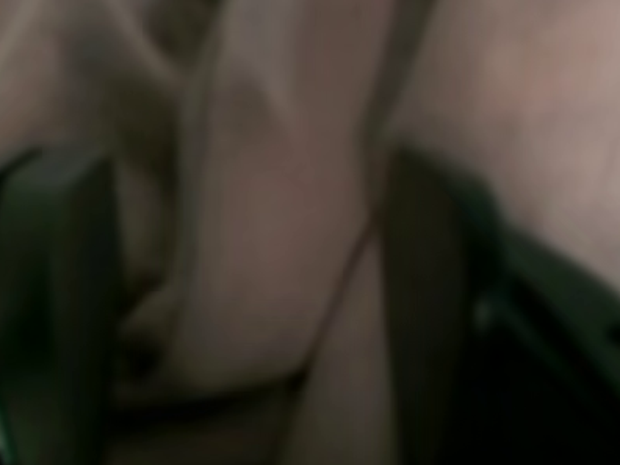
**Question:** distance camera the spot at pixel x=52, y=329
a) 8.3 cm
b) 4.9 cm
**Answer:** a)

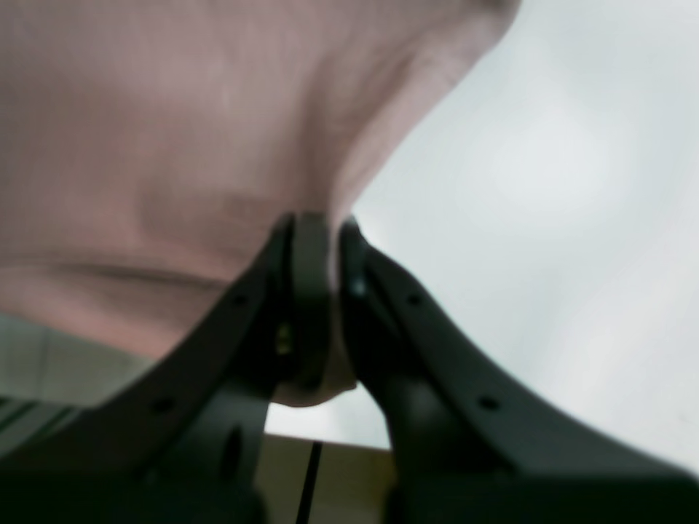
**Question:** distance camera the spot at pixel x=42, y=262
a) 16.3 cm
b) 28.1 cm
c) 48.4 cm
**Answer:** a)

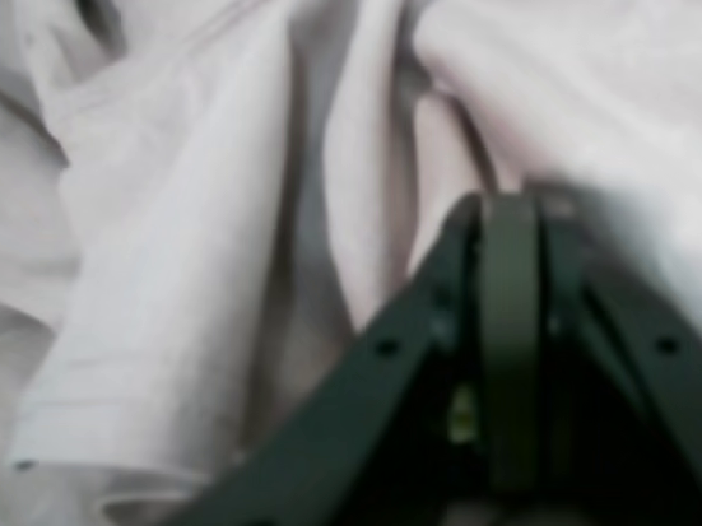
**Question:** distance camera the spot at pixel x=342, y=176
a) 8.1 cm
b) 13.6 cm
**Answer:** b)

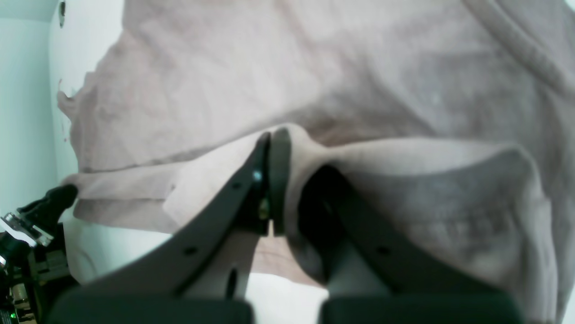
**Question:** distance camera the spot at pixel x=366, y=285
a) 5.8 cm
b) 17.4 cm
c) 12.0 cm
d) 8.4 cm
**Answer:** a)

